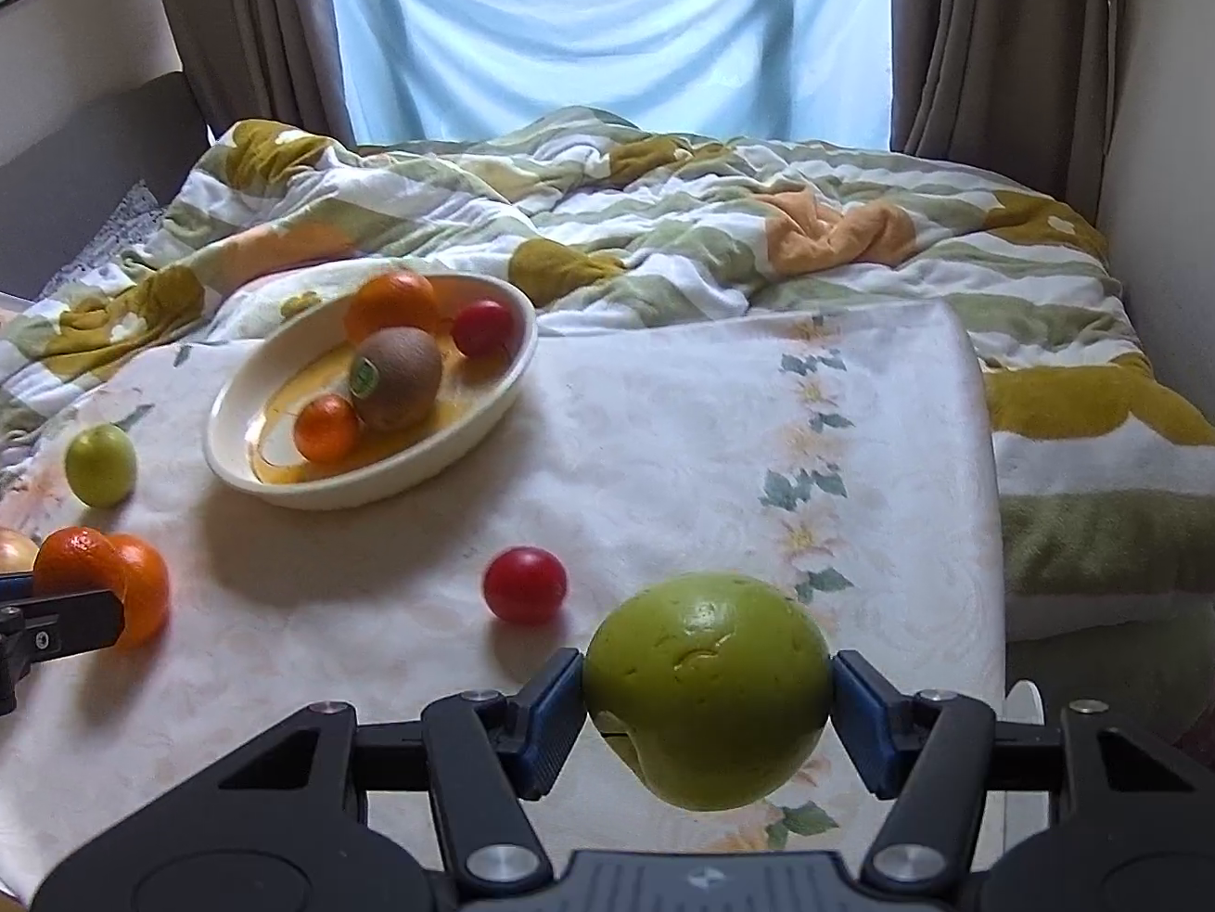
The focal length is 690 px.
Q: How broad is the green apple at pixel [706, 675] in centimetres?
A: 4.4
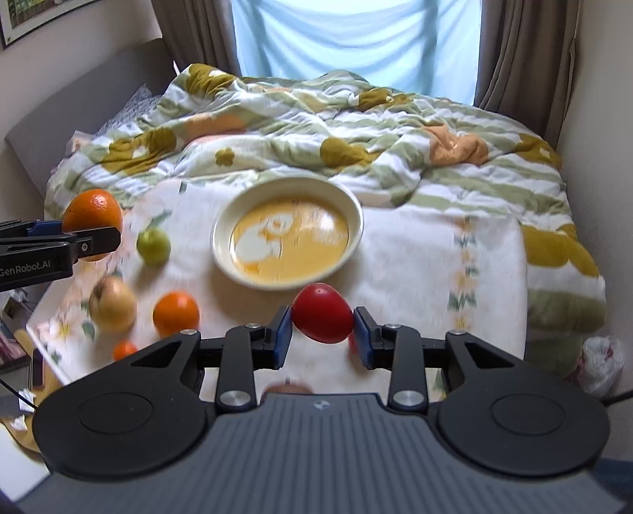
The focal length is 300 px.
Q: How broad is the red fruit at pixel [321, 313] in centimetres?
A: 3.2
